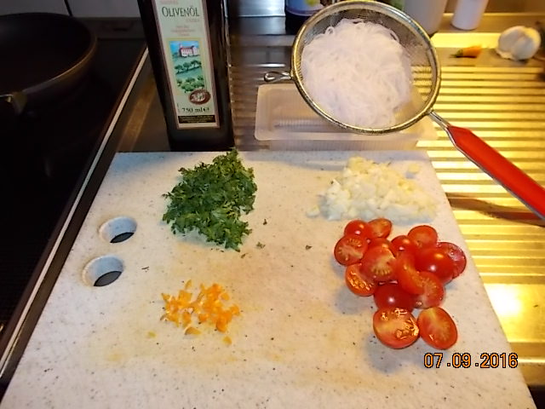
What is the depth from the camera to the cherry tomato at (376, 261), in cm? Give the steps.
Edges: (379, 245), (379, 283)
Physical size across the line of sight ≈ 2.8 cm
Size in pixels = 283 − 245 = 38 px
Focal length ≈ 410 px
Distance = focal length × physical size / size in pixels = 410 × 2.8 / 38 = 30.2 cm
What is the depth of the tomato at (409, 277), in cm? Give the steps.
Edges: (397, 256), (421, 294)
Physical size across the line of sight ≈ 3.2 cm
Size in pixels = √((421 − 397)² + (294 − 256)²) = 45 px
Distance = focal length × physical size / size in pixels = 410 × 3.2 / 45 = 29.2 cm
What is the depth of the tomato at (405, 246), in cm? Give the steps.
Edges: (391, 246), (416, 246)
Physical size across the line of sight ≈ 2.0 cm
Size in pixels = 416 − 391 = 25 px
Distance = focal length × physical size / size in pixels = 410 × 2.0 / 25 = 32.8 cm
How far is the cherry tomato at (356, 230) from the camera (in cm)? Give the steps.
Edges: (344, 228), (370, 232)
Physical size across the line of sight ≈ 2.1 cm
Size in pixels = √((370 − 344)² + (232 − 228)²) = 26 px
Distance = focal length × physical size / size in pixels = 410 × 2.1 / 26 = 33.1 cm
